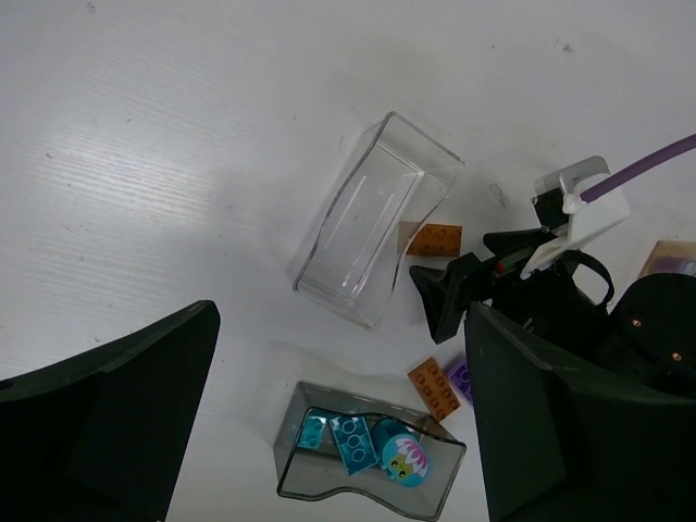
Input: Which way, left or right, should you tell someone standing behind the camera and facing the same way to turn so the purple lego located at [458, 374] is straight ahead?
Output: right
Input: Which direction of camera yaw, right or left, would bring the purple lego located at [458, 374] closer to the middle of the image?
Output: right
